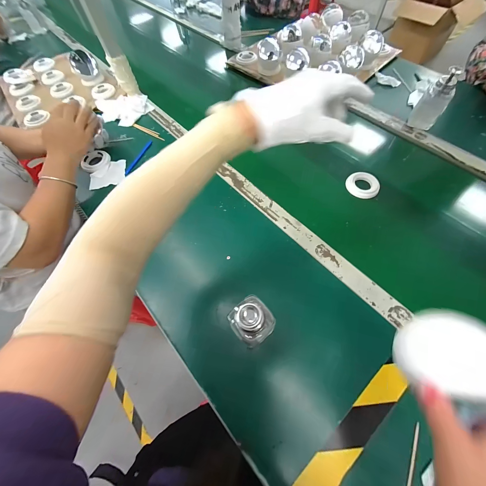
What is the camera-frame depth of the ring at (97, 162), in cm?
57.4
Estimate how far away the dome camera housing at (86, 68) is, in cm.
72.1
